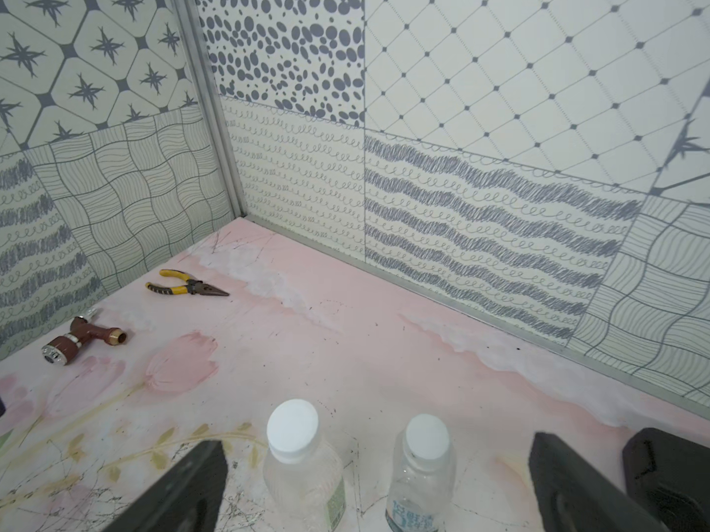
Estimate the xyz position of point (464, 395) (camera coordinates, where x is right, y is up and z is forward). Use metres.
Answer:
(0.164, -0.180, 0.487)

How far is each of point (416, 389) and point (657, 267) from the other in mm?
363

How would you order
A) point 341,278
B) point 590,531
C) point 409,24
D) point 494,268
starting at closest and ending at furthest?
1. point 590,531
2. point 409,24
3. point 494,268
4. point 341,278

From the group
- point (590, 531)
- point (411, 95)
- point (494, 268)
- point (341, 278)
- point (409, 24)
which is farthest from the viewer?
point (341, 278)

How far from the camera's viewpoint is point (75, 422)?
48.3 cm

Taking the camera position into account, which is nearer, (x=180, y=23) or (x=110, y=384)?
(x=110, y=384)

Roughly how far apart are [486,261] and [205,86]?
668mm

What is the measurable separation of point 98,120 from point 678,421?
1.021 m

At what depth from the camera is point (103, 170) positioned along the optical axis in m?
0.640

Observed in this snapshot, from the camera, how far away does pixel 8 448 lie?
0.459 meters

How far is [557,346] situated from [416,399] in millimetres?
278

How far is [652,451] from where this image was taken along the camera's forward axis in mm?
358

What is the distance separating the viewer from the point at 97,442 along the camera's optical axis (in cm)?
46.0

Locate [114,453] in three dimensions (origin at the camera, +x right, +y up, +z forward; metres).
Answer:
(-0.309, -0.226, 0.450)

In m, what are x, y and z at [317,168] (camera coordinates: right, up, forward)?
(-0.075, 0.186, 0.686)

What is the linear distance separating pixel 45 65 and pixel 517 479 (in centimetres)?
86.4

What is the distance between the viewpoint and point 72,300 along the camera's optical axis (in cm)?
67.0

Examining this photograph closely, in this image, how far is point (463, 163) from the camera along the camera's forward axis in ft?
1.651

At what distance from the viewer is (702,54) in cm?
30.7

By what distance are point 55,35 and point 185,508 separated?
715 mm

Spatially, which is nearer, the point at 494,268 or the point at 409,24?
the point at 409,24

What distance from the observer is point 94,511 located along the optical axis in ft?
1.318
